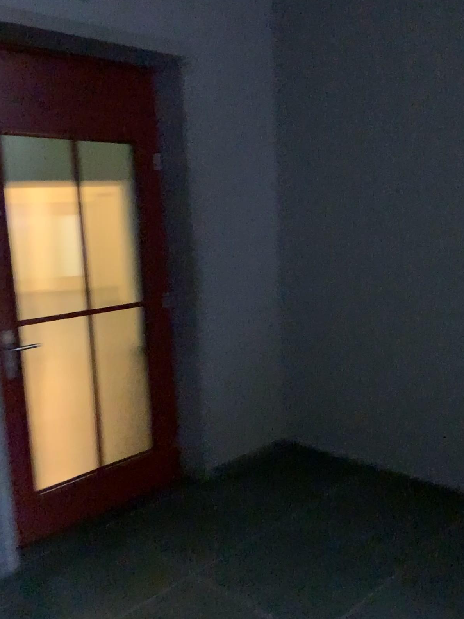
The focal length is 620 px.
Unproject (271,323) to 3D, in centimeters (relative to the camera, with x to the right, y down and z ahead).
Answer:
(26, 10, 407)

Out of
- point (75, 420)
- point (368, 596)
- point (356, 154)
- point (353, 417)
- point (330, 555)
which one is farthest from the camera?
point (353, 417)

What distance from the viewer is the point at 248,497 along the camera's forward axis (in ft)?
11.4

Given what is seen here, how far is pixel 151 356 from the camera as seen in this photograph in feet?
11.7

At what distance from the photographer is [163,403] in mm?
3625

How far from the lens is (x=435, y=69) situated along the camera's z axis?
3107 mm

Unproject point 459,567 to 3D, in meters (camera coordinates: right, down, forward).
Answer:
(0.99, 1.13, 2.71)

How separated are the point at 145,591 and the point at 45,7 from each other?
2570 millimetres

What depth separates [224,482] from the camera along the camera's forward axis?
3.69 m

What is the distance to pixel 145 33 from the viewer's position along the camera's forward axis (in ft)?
10.4

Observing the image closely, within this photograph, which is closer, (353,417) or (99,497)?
(99,497)

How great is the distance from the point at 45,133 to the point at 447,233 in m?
2.04

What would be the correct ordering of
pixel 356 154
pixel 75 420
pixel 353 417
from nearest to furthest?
pixel 75 420, pixel 356 154, pixel 353 417

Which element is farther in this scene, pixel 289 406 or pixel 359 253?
pixel 289 406

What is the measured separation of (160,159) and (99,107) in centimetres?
43

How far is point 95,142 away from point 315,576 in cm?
233

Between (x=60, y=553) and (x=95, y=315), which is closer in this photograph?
(x=60, y=553)

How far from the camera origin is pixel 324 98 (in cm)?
358

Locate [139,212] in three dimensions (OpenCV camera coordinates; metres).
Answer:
(-0.51, -0.54, 3.48)

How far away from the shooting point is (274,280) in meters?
4.03

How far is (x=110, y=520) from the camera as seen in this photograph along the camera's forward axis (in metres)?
3.26

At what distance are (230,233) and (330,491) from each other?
63.5 inches

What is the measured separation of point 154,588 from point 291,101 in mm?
2758
